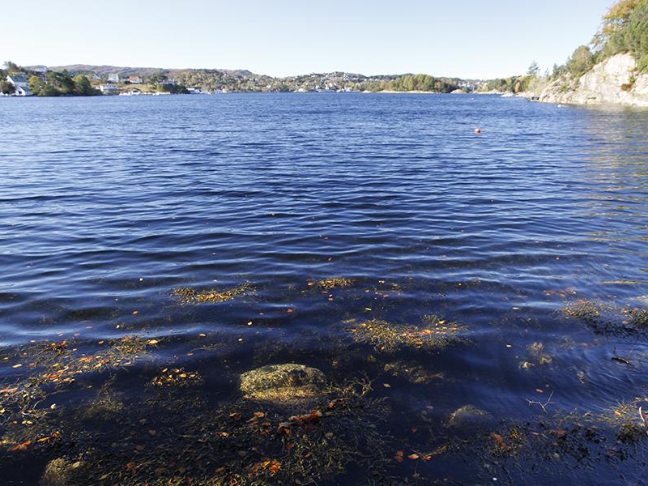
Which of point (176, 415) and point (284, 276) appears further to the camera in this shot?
point (284, 276)

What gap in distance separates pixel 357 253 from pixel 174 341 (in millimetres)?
6775

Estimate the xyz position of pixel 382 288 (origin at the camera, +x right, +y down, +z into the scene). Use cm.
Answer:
(163, 126, 1118)

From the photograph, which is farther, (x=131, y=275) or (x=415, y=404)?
(x=131, y=275)

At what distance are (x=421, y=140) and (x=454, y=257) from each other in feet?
112

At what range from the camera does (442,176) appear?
1047 inches

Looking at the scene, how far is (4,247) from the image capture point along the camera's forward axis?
1480 cm

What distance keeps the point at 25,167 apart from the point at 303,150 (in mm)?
21012

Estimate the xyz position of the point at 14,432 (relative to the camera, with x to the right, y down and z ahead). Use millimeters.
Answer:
(-4780, 2943, 6516)

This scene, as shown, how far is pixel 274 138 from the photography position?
152 ft

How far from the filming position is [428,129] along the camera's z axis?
56.8 m

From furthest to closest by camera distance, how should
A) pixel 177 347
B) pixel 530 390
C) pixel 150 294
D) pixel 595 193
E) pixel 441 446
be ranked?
pixel 595 193, pixel 150 294, pixel 177 347, pixel 530 390, pixel 441 446

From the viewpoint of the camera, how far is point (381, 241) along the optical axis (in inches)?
584

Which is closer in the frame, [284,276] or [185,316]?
[185,316]

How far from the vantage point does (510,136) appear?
47204 millimetres

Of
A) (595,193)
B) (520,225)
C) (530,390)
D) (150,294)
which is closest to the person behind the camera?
(530,390)

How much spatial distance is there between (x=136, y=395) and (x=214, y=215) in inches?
471

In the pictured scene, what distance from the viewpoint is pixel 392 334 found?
8954mm

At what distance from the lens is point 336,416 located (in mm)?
6653

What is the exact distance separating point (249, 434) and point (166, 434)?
1265 mm

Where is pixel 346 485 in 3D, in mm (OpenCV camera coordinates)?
(303, 3241, 5438)

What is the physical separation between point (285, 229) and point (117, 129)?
163 feet

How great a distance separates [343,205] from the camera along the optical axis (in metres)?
19.9
